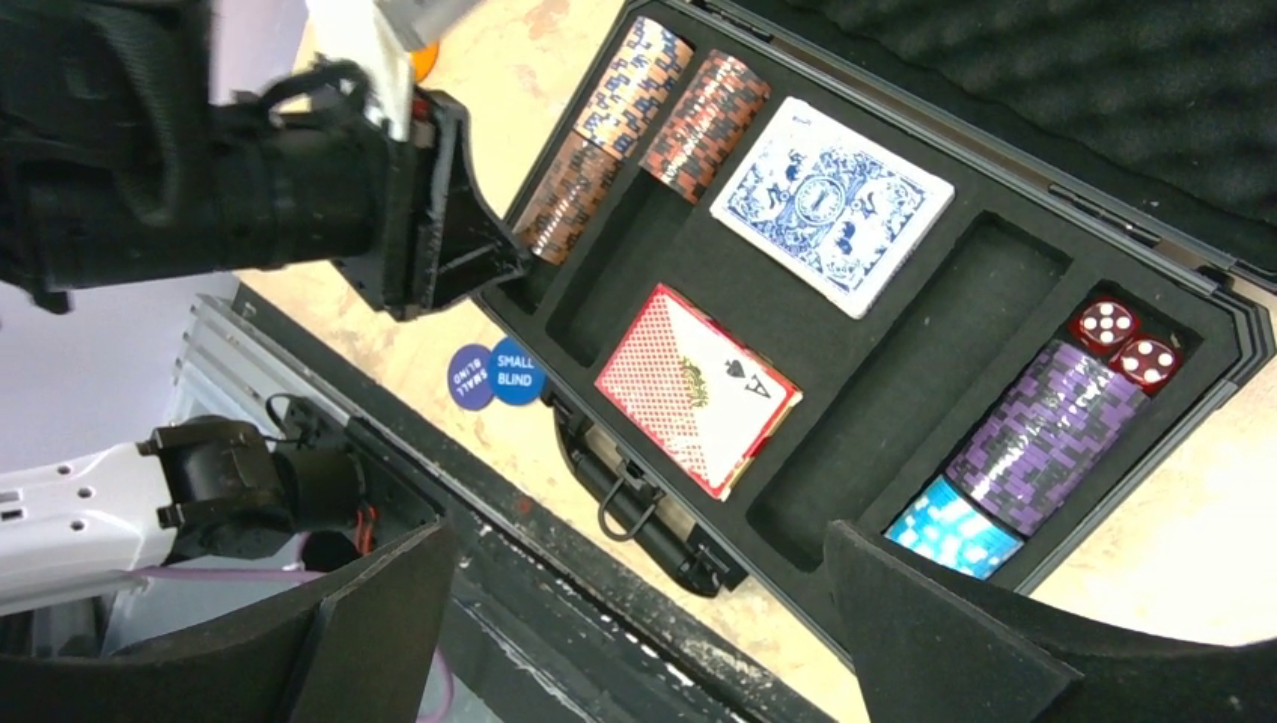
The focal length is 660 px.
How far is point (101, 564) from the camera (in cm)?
36.1
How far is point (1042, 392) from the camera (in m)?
0.246
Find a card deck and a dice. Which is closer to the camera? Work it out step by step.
Card deck: at (836, 207), depth: about 29.1 cm
Dice: at (1106, 324), depth: about 25.0 cm
Depths: 25.0 < 29.1
Closer to the camera: dice
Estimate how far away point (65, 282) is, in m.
0.209
